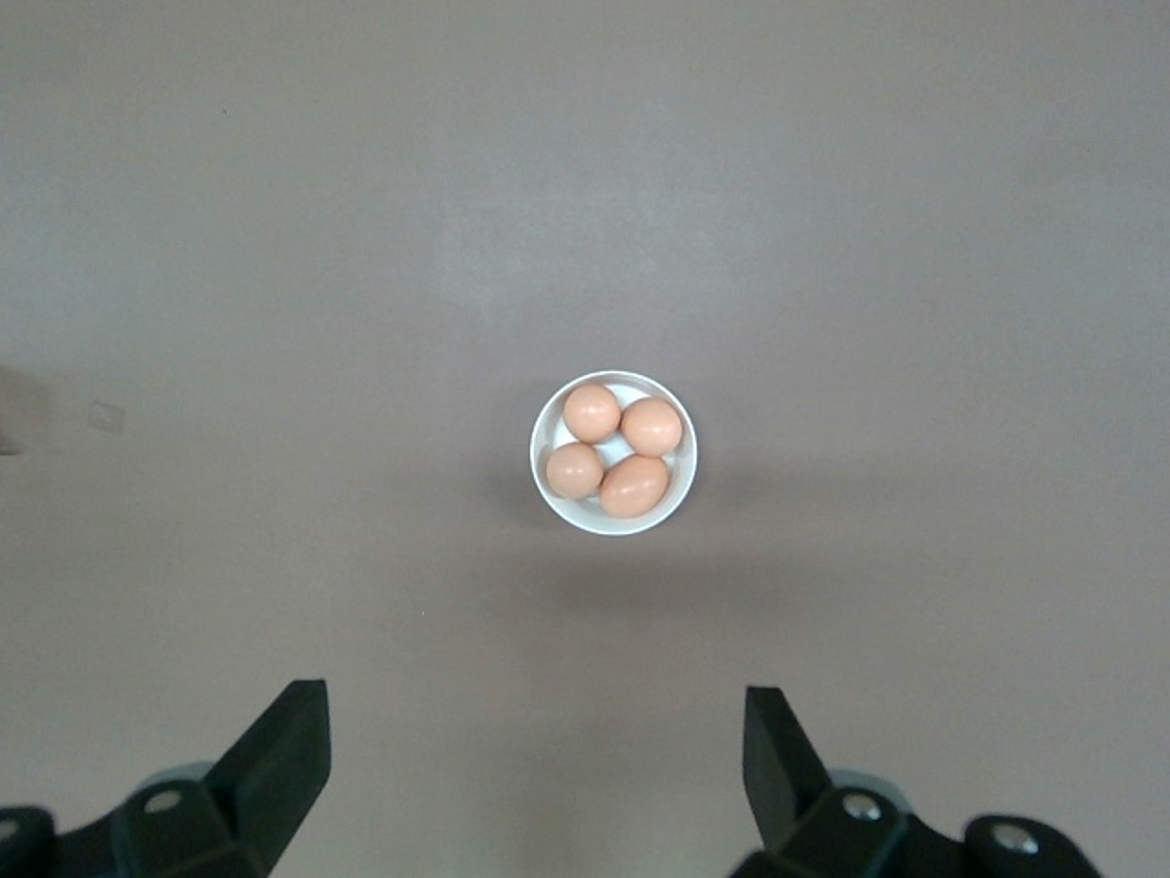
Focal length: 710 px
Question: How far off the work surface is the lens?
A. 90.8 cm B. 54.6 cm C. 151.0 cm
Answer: B

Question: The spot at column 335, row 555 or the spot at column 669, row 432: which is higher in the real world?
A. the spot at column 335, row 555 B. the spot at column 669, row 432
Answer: B

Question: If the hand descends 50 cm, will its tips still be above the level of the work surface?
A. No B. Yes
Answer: A

